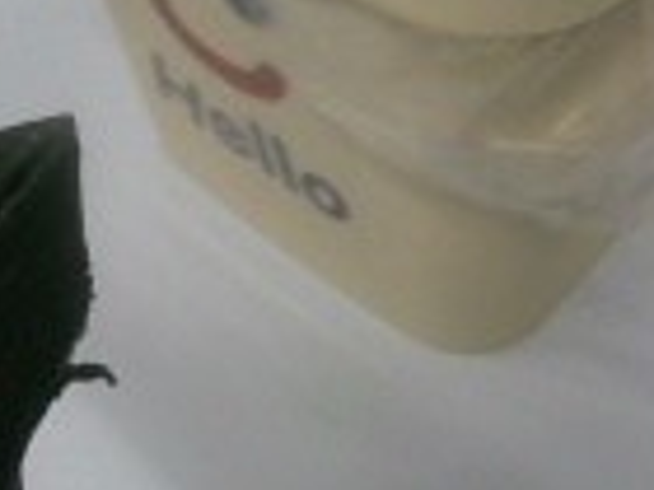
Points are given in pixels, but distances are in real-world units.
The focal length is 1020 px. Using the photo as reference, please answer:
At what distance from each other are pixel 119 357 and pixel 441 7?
160 mm

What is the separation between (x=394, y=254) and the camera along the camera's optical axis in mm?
243

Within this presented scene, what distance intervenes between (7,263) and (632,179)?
14.1cm

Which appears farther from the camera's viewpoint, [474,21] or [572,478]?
[572,478]

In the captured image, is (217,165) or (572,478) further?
(217,165)

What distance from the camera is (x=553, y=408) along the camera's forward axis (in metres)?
0.264

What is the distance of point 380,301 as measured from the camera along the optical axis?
0.884 ft

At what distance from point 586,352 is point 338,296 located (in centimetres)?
6.9

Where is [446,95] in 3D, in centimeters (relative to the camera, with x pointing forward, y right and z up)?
(17.6, 2.1, 2.7)

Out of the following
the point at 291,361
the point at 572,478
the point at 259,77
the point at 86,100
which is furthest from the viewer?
the point at 86,100

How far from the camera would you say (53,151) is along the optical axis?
8.9 centimetres

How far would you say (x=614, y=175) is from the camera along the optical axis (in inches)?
7.48

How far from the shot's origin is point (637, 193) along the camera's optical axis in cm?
19.8

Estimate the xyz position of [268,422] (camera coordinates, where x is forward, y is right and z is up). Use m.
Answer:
(0.268, -0.015, -0.045)

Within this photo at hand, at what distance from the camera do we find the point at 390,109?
0.184 m

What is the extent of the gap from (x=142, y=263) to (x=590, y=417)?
0.132 m

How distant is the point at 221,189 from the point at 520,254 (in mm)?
102

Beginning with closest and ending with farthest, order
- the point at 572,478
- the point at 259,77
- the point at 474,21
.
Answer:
the point at 474,21 < the point at 259,77 < the point at 572,478

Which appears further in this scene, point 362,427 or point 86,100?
point 86,100

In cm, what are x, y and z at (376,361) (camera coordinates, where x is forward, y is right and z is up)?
(27.5, 1.3, -3.0)

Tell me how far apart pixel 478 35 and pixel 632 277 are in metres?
0.143

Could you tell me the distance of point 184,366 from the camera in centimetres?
27.9

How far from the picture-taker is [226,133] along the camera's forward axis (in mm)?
261
